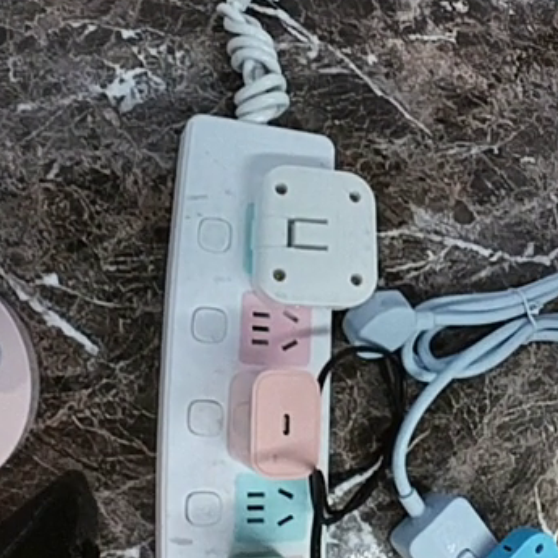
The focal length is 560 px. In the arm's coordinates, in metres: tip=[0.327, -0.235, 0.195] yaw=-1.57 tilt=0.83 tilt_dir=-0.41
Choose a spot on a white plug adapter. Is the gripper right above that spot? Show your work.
White plug adapter: at (447, 541)
Going straight down, the gripper lands at: (192, 438)
Offset right in the picture ≈ 0.133 m
Offset up in the picture ≈ -0.063 m
Picture right, in the arm's axes = (cos(yaw), sin(yaw)) = (cos(-1.57), sin(-1.57)) = (0.001, -1.000)
Picture up, in the arm's axes = (-sin(yaw), cos(yaw)) = (1.000, 0.001)
Move = offset right * picture right + offset up * picture up = 0.133 * (0.001, -1.000) + (-0.063) * (1.000, 0.001) = (-0.063, -0.133) m
New position = tip + move = (0.327, -0.235) + (-0.063, -0.133) = (0.264, -0.368) m
Length of the move = sqrt((-0.063)^2 + (-0.133)^2) = 0.147 m
Lined up (within 0.02 m)? 0.147 >= 0.02, so no
